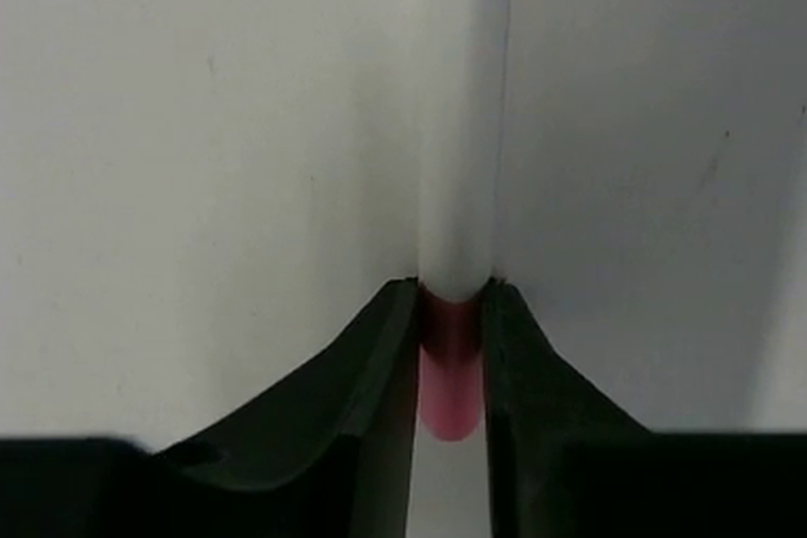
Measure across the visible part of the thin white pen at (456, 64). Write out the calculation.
Actual span ≈ 1.2 cm
Endpoints: (426, 64), (503, 66)
Span in the image = √((503 − 426)² + (66 − 64)²) = 77 px
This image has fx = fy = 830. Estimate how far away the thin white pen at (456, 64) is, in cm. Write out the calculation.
Depth = focal length × actual span / span in the image = 830 × 1.2 / 77 = 12.9 cm
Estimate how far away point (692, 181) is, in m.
0.13
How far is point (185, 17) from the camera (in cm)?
13.3
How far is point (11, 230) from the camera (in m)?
0.15
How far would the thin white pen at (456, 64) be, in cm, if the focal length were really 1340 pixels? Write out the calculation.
Depth = focal length × actual span / span in the image = 1340 × 1.2 / 77 = 20.9 cm
